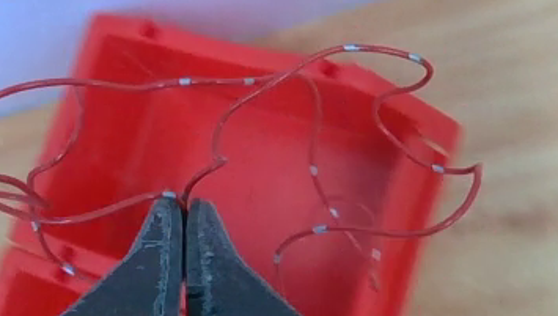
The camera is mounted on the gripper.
[request] The surface at (x=521, y=109) to the red bin near (x=142, y=145), how far?
[reply] 0.199 metres
[request] Please verify whether the lens is less than 0.3 metres from the red bin near (x=142, y=145).
[reply] no
[request] How far away from the viewer does the surface at (x=436, y=87) sit?
[reply] 0.365 metres
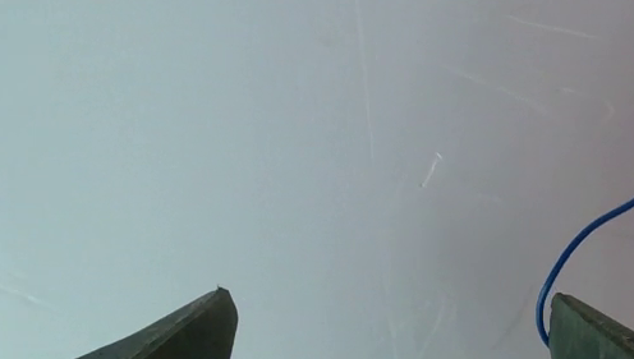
[request] The surface at (x=9, y=156) to the surface at (x=513, y=19), how far?
[reply] 0.228 metres
[request] Please verify whether the lens is less than 0.14 metres from the surface at (x=482, y=326).
[reply] no
[request] How far away from the viewer does the surface at (x=513, y=19) sit?
[reply] 0.210 metres
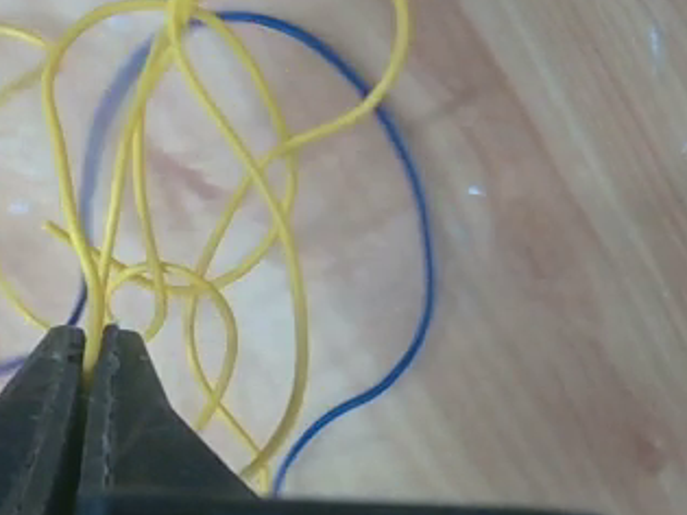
[request] The surface at (x=422, y=367) to the surface at (x=670, y=363), how far?
[reply] 0.047 metres
[request] Please verify whether the lens is less than 0.32 metres from the surface at (x=598, y=84).
[reply] yes
[request] How far away from the viewer does the surface at (x=476, y=465) sit?
[reply] 0.216 metres
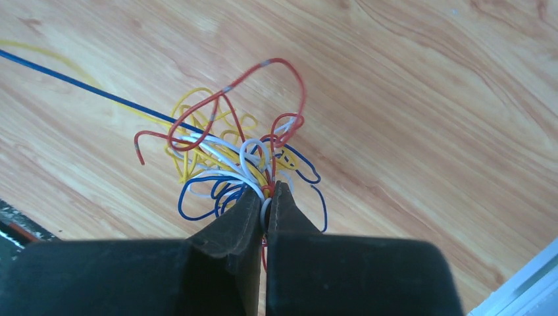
[request] The wooden tabletop near (x=428, y=99) to the surface at (x=254, y=197), how far?
[reply] 0.187 metres
[request] Please verify whether the lens is less than 0.1 metres from the wooden tabletop near (x=428, y=99).
[reply] no
[request] How far away from the viewer does the surface at (x=180, y=201) sit?
[reply] 0.284 metres
